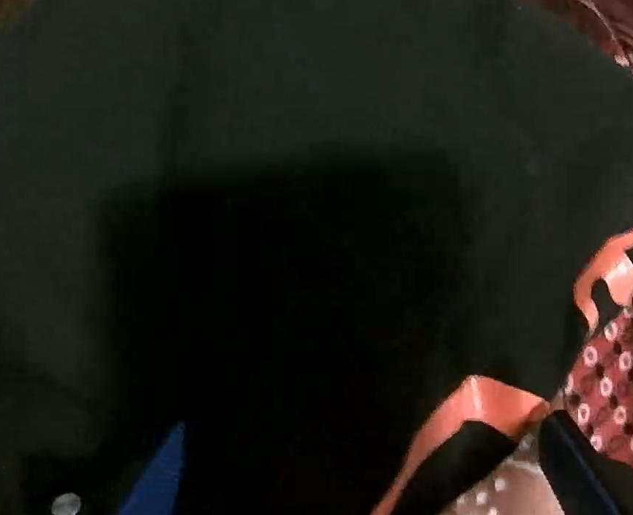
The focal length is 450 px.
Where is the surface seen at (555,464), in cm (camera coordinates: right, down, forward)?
(5.8, 5.1, 9.0)

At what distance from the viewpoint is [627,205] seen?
0.13 m

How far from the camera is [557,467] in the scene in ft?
0.29

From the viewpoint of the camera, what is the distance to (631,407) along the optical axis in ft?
0.43

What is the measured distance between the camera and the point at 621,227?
0.13 metres

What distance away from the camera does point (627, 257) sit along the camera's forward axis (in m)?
0.13

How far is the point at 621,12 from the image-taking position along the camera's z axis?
215 millimetres

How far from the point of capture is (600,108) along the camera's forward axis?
14.0cm

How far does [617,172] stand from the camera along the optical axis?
0.13 metres

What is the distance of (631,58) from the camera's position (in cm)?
19.5
